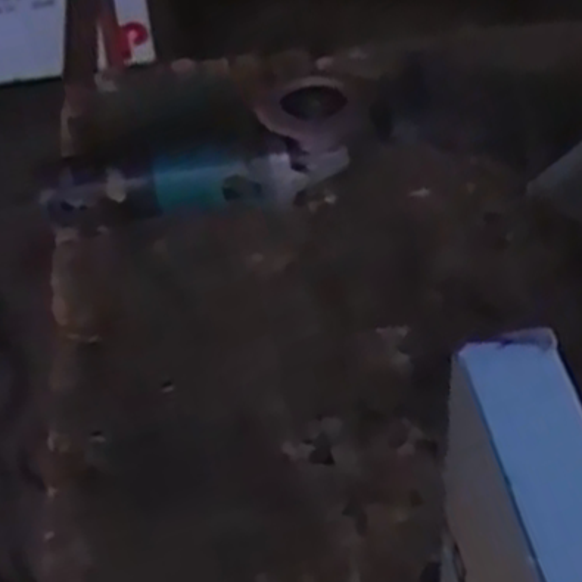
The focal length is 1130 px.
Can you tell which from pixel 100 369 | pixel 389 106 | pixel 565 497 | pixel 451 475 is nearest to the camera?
pixel 565 497

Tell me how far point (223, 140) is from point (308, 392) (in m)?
0.265

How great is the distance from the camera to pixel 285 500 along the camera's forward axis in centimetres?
77.4

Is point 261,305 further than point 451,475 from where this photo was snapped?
Yes

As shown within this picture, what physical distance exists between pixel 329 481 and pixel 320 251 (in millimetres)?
245

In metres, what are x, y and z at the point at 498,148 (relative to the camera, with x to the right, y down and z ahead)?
(0.190, -0.131, 1.054)

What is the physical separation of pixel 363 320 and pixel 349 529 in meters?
0.201

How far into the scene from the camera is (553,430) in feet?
1.265

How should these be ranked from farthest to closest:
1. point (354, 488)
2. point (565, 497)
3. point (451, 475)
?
point (354, 488), point (451, 475), point (565, 497)

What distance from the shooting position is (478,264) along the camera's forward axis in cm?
95.3

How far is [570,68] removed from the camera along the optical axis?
1.076 m

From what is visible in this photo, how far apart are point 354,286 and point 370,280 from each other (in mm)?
17

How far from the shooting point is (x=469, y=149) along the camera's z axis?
105.1 cm

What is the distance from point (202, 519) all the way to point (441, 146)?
45.7cm

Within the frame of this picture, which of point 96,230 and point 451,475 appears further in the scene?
point 96,230

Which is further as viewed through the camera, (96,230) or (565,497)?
(96,230)

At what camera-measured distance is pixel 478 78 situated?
1109 mm

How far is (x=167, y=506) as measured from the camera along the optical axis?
77.2 centimetres

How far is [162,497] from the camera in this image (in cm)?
77.9

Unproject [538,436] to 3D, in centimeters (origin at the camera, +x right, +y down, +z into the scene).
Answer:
(8.2, 4.9, 38.2)

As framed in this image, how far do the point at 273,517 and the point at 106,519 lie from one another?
4.50 inches

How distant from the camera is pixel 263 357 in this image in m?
0.880

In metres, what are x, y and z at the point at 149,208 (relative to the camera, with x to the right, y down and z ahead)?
(-0.120, -0.070, 0.957)
